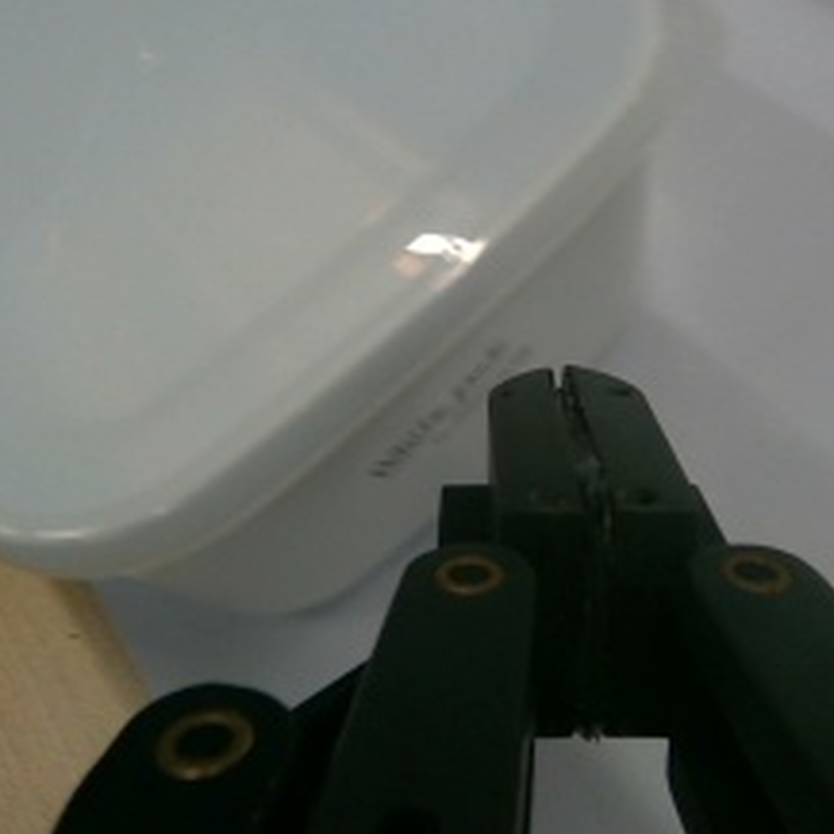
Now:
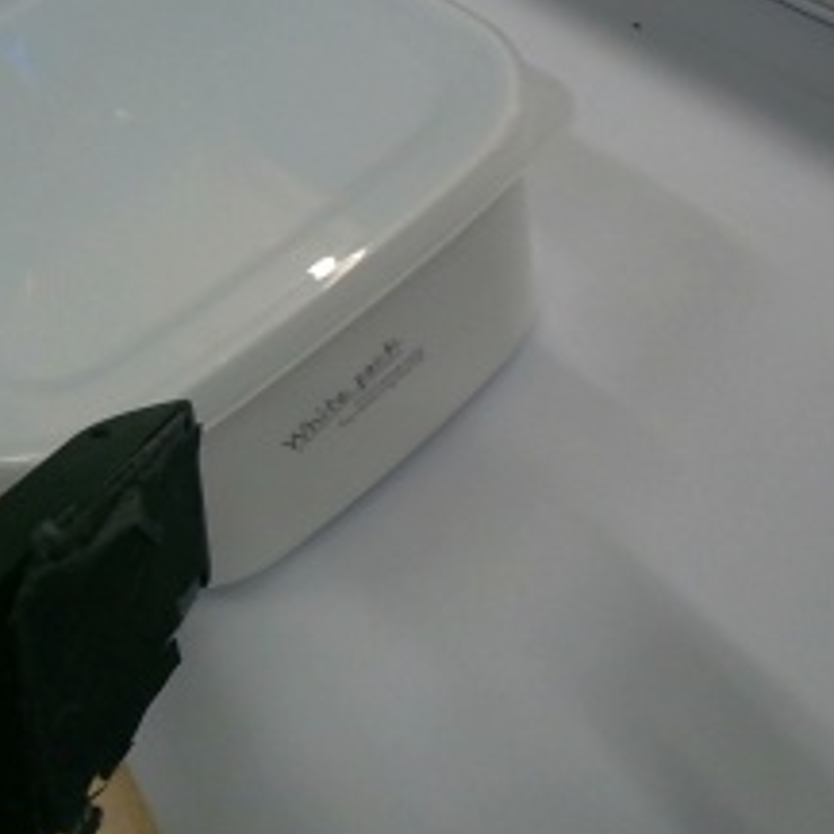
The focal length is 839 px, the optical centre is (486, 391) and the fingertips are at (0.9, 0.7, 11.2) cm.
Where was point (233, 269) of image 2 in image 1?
[318, 260]
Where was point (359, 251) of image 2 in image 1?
[474, 242]
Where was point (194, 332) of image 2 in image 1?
[281, 344]
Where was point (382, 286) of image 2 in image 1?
[496, 289]
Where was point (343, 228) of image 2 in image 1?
[455, 203]
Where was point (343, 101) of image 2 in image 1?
[439, 28]
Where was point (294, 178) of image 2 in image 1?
[384, 138]
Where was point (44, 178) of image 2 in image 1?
[67, 140]
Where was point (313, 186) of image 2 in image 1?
[409, 148]
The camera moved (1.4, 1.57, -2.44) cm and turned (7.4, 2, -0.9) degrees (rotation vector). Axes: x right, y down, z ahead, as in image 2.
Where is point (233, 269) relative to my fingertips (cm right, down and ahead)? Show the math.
Same point in image 1: (318, 260)
Lens distortion: small
Corrected for the turn = (318, 260) rotated by (-7.4, -2, 0.9) degrees = (291, 366)
Shift in y = 366 − 269 = 97 px
Pixels from centre = 366 − 391 = -25 px
Depth = (focal length × move down − pixels from centre × move ahead) / shift = (839 × 1.57 − (-25) × (-2.44)) / 97 = (1317.23 − 61) / 97 = 1256.23 / 97 = 13.0 cm
Right of the camera = (x − centre x) × depth / focal length = (233 − 486) × 13.0 / 839 = -3.9 cm
Down from the camera = (y − centre y) × depth / focal length = (269 − 391) × 13.0 / 839 = -1.9 cm
Offset = (right, down, depth) − fingertips = (-3.9, -1.9, 13.0) − (0.9, 0.7, 11.2) = (-4.8, -2.6, 1.8) cm
Between the fingers? no
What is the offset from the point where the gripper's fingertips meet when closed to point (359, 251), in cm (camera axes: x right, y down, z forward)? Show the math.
Same point in image 1: (474, 242)
Lens distortion: small
Corrected for the turn = (474, 242) rotated by (-7.4, -2, 0.9) degrees = (446, 351)
Shift in y = 351 − 251 = 100 px
Pixels from centre = 351 − 391 = -40 px
Depth = (focal length × move down − pixels from centre × move ahead) / shift = (839 × 1.57 − (-40) × (-2.44)) / 100 = (1317.23 − 97.6) / 100 = 1219.63 / 100 = 12.2 cm
Right of the camera = (x − centre x) × depth / focal length = (359 − 486) × 12.2 / 839 = -1.8 cm
Down from the camera = (y − centre y) × depth / focal length = (251 − 391) × 12.2 / 839 = -2.0 cm
Offset = (right, down, depth) − fingertips = (-1.8, -2.0, 12.2) − (0.9, 0.7, 11.2) = (-2.7, -2.7, 1.0) cm
Between the fingers? no
